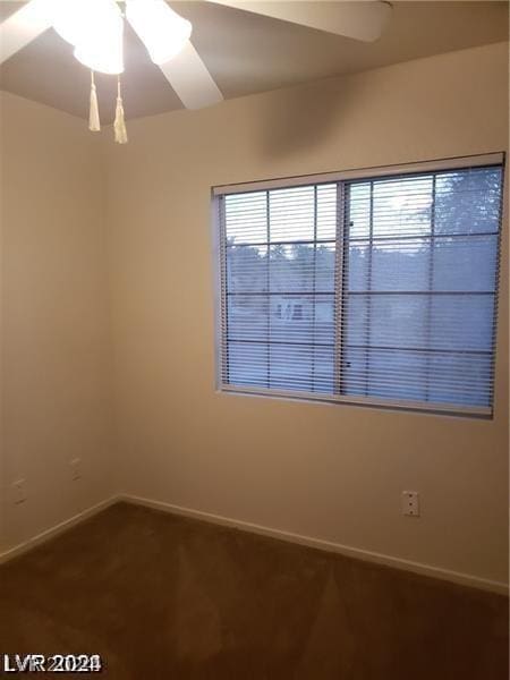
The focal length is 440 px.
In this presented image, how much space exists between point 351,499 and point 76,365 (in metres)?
1.79

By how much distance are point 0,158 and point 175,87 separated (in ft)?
3.92

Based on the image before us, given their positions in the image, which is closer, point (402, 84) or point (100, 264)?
point (402, 84)

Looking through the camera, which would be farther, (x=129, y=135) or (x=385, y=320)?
(x=129, y=135)

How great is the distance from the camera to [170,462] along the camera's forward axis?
2824 mm

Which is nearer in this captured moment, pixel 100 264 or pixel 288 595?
pixel 288 595

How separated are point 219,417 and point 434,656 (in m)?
1.51

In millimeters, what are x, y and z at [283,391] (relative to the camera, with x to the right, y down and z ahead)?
(164, 293, 2492)

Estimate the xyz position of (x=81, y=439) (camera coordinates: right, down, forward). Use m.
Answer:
(-1.09, 0.62, 2.76)

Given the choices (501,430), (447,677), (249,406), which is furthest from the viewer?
(249,406)

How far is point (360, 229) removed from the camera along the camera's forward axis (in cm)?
225

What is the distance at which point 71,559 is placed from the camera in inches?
92.8

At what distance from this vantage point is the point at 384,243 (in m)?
2.20

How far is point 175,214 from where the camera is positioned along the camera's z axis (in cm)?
262

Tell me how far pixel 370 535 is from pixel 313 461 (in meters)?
0.47

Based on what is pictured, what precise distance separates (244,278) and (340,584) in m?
1.67

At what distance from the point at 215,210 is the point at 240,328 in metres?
0.70

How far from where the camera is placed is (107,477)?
2.96 m

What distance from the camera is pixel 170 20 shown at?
1.17 meters

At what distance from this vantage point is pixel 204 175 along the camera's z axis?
2.51 meters

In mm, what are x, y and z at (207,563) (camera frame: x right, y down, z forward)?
(-246, 1172, 2297)

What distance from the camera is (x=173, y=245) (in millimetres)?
2641

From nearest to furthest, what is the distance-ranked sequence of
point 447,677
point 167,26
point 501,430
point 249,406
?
point 167,26 < point 447,677 < point 501,430 < point 249,406
